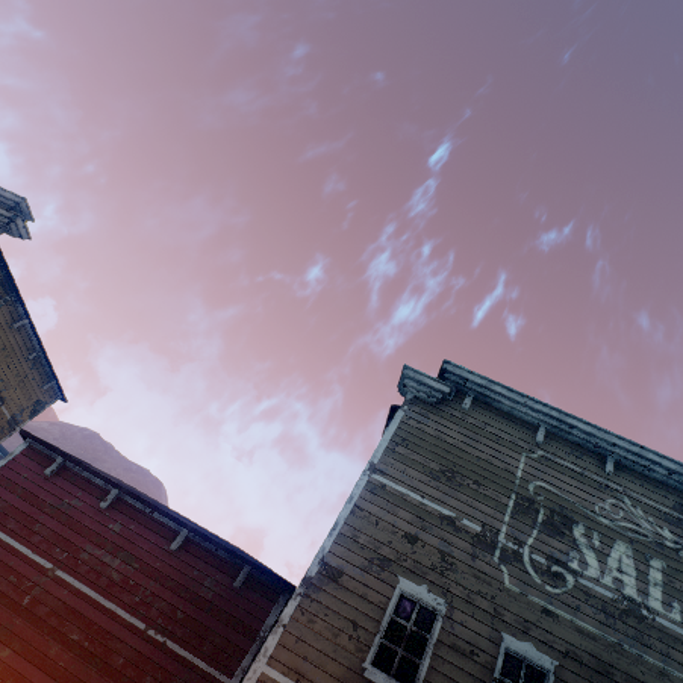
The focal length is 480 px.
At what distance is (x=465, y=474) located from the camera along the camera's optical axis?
10.5m

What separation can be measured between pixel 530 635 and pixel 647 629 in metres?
2.34

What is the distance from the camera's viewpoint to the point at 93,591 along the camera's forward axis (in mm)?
10804

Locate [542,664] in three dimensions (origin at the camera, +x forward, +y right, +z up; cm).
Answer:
(792, 347, -553)

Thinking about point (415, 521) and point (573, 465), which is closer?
point (415, 521)

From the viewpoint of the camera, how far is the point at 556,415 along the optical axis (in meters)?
11.7

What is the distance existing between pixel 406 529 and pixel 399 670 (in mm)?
2354

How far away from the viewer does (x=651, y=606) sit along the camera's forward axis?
881cm

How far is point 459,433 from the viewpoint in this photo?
11342mm

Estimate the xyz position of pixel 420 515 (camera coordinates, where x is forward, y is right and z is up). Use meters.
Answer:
(9.70, 1.65, -3.58)

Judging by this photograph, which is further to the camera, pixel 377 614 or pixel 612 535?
pixel 612 535

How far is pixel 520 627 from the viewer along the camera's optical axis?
8.33m

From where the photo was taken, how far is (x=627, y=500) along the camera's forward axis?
10.5m

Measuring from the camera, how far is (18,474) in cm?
1261

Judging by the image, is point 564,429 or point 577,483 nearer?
point 577,483

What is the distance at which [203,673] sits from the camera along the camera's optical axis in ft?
32.5

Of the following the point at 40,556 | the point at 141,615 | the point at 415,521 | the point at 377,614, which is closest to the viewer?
the point at 377,614

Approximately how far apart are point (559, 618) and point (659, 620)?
2007 mm

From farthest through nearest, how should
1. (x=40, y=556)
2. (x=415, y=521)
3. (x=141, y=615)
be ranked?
(x=40, y=556)
(x=141, y=615)
(x=415, y=521)

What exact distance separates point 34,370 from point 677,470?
22.0 meters

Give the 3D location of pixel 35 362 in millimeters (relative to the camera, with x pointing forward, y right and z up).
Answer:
(19792, -11861, -907)

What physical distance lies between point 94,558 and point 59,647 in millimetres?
1799

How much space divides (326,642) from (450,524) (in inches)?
129
